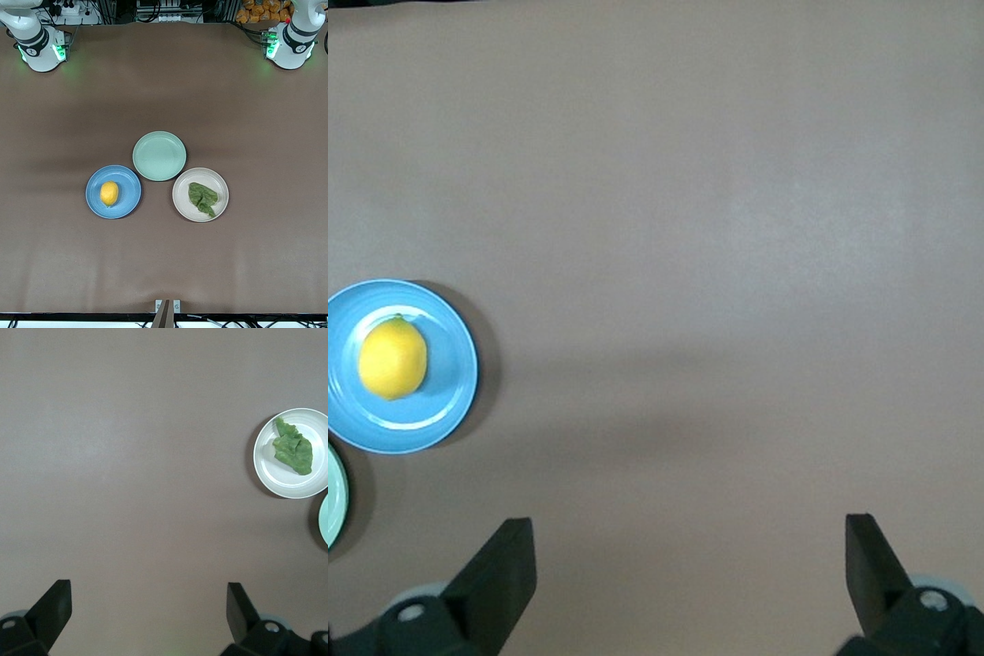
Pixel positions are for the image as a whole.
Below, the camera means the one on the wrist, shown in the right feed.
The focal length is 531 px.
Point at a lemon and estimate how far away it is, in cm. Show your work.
Pixel: (394, 357)
Edges: (376, 327), (409, 393)
Span in the image = √((409 − 376)² + (393 − 327)²) = 74 px
Physical span ≈ 7.7 cm
Distance from the camera = focal length × physical span / span in the image = 531 × 7.7 / 74 = 55.3 cm
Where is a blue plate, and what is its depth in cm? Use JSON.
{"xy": [446, 397], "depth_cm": 60.2}
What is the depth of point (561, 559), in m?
0.625
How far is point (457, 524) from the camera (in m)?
0.623
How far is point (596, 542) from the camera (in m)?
0.624
